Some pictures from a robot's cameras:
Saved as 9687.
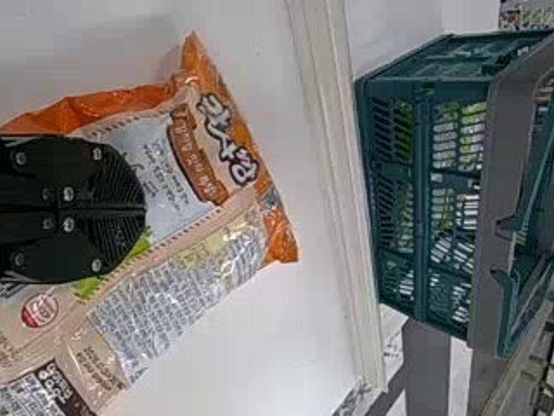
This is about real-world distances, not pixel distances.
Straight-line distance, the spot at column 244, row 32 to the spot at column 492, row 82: 18.7 centimetres.
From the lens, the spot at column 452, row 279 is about 41.0 centimetres away.
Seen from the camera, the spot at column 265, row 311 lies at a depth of 36.3 centimetres.
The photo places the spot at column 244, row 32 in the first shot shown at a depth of 27.1 centimetres.
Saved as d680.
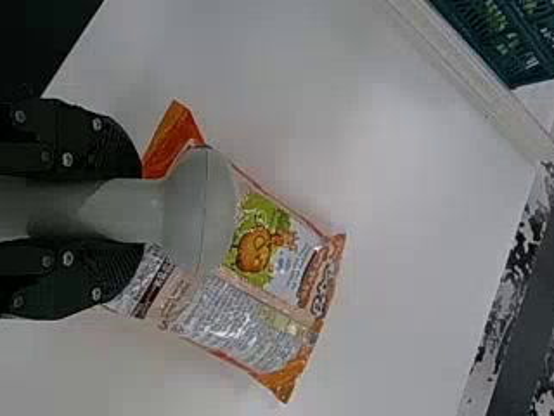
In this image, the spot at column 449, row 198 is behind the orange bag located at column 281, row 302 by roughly 18.8 centimetres.
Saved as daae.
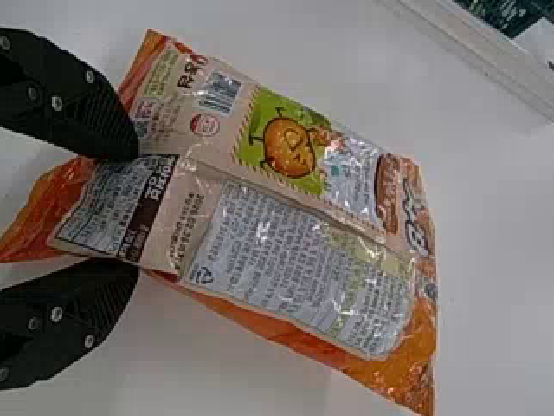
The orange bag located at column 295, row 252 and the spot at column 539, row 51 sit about 62.0 centimetres from each other.
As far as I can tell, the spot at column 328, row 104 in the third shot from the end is 32.2 centimetres from the camera.
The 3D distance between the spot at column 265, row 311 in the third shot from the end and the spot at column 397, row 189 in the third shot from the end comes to 18.6 centimetres.
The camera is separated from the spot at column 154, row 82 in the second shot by 31.9 centimetres.
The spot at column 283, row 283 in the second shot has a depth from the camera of 30.9 centimetres.
